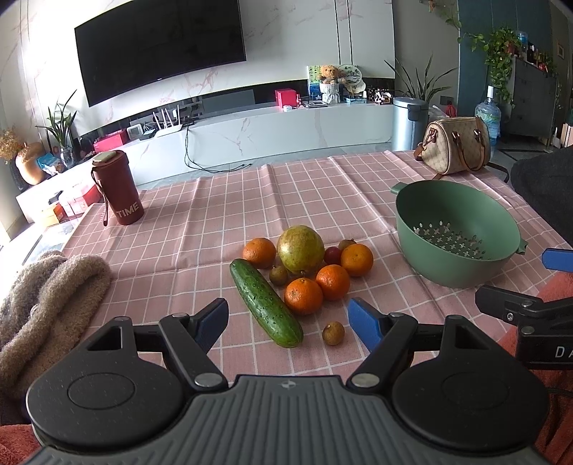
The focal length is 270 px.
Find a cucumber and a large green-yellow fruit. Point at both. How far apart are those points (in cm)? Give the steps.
Cucumber: at (264, 301), depth ≈ 28.8 cm
Large green-yellow fruit: at (300, 248), depth ≈ 32.6 cm
Difference across the image ≈ 7.1 cm
Depth difference = 32.6 − 28.8 = 3.8 cm
Total distance = √(difference across the image² + depth difference²) = √(7.1² + 3.8²) = 8.1 cm
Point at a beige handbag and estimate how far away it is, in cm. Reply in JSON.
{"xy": [455, 145], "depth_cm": 51.4}
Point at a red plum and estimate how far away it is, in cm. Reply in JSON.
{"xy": [332, 255], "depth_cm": 35.5}
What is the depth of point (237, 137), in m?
1.648
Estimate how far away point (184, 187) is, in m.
0.614
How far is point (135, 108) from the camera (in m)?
1.566
